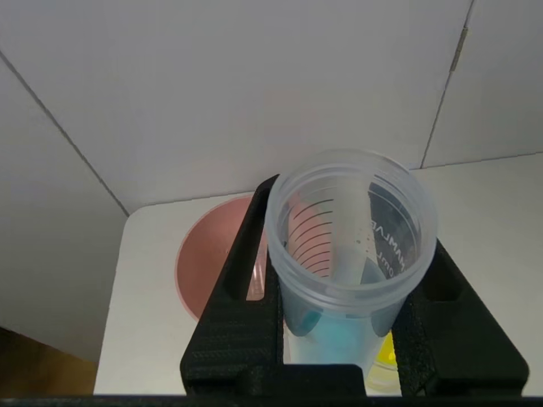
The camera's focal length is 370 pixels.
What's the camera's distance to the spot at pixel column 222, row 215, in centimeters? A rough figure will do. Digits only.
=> 39
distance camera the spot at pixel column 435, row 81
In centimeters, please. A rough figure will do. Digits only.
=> 37
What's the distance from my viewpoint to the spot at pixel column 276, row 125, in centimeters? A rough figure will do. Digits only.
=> 40
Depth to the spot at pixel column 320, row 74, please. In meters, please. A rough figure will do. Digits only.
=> 0.35
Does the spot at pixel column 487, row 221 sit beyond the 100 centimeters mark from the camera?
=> Nope.
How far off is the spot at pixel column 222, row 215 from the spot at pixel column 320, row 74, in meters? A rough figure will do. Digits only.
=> 0.18
